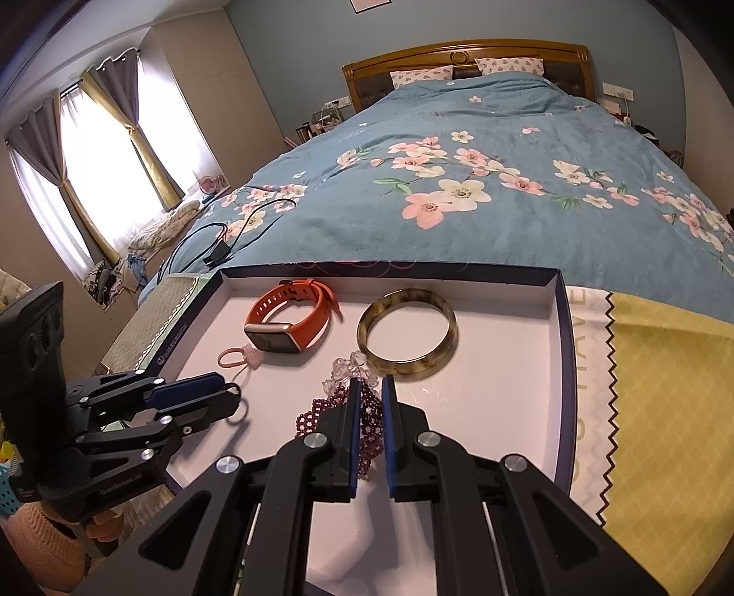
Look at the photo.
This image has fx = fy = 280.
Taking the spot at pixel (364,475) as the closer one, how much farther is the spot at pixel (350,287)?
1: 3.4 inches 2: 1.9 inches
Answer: 1
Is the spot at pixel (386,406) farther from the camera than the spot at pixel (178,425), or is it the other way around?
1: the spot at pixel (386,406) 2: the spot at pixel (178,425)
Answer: 2
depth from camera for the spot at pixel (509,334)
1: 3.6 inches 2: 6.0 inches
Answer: 2
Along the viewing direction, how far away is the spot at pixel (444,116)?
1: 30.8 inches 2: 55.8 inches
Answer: 1
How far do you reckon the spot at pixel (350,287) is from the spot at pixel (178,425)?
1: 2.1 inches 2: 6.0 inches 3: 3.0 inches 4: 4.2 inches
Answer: 2
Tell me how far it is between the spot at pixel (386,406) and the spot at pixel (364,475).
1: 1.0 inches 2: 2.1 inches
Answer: 2
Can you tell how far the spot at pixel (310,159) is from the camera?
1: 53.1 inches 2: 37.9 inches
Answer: 2
